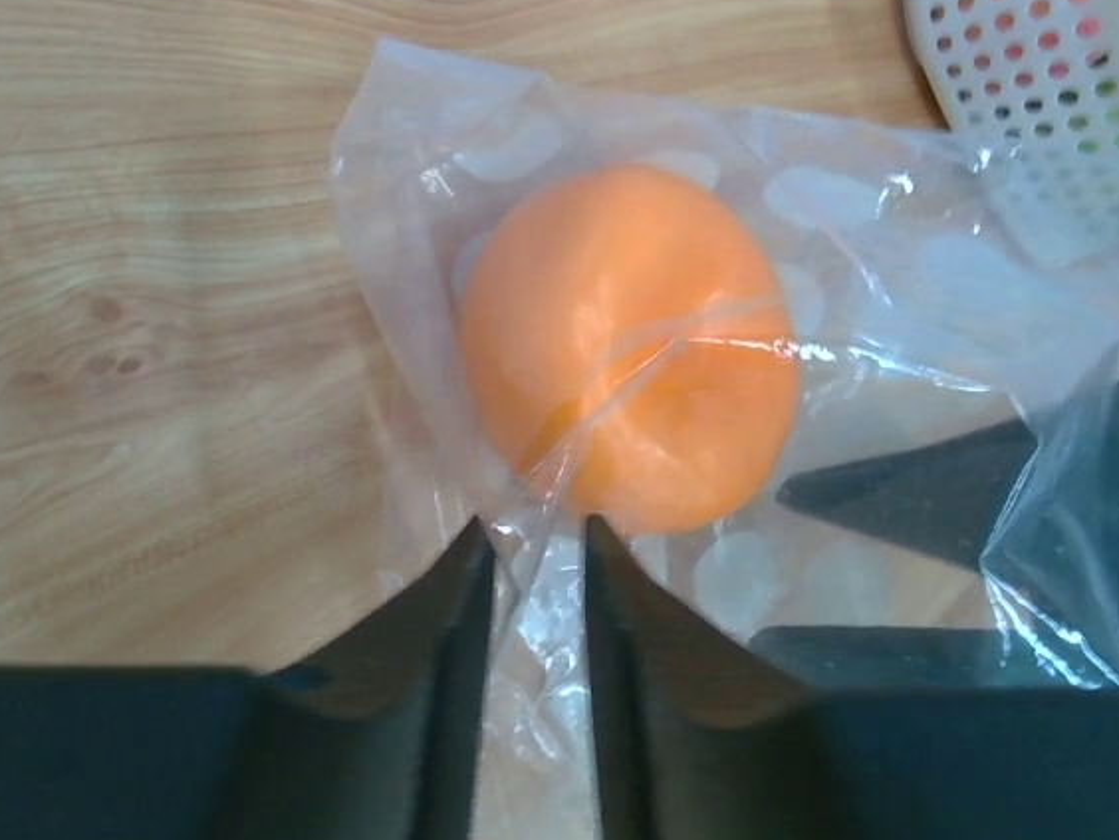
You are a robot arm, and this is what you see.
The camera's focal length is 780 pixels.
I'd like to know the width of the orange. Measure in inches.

The true width of the orange is 3.0 inches.

